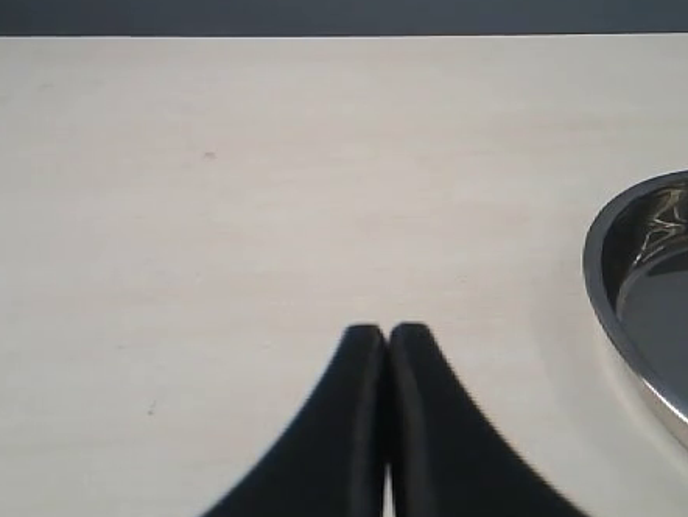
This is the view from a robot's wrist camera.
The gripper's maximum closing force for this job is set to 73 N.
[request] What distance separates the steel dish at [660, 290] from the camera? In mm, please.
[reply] 382 mm or so.
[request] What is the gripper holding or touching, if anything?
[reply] Nothing
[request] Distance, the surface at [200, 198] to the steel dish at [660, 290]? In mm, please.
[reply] Somewhere around 253 mm.
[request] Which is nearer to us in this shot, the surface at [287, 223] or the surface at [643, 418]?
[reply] Pretty sure it's the surface at [643, 418].
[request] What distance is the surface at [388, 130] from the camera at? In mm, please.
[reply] 510 mm.
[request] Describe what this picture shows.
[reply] A dark gripper points out over a pale wooden surface, with part of a round, shiny metal dish at the right edge.
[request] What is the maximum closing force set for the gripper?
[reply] The maximum closing force is set to 73 N.
